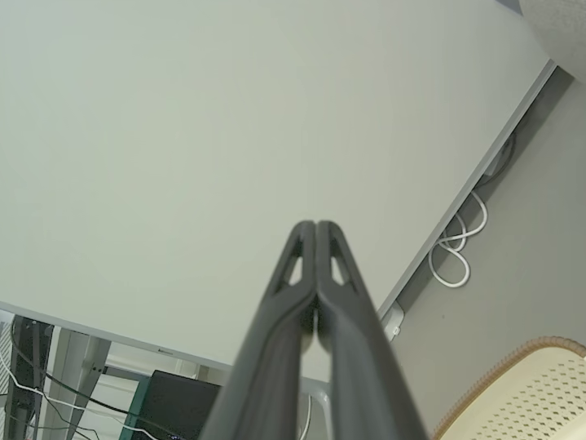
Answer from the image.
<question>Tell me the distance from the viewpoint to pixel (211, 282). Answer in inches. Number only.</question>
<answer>34.7</answer>
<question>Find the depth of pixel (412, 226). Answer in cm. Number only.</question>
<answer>81.5</answer>
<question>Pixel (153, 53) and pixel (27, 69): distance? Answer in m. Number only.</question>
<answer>0.207</answer>
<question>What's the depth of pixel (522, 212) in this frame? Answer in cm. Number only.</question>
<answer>70.8</answer>
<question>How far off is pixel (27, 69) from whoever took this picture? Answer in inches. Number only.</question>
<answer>25.8</answer>
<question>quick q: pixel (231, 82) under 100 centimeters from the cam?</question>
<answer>yes</answer>
